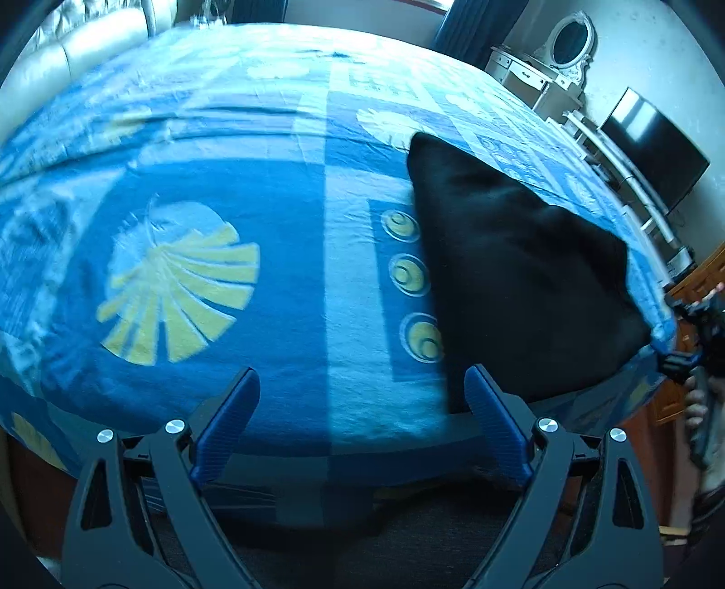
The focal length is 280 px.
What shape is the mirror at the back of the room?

oval

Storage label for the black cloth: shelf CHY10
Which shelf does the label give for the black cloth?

shelf CHY10

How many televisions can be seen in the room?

There is one television.

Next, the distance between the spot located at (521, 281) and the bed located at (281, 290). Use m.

around 0.172 metres

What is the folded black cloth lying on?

the bed

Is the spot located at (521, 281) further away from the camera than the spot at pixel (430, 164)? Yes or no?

no

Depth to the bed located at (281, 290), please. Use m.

around 0.172 metres

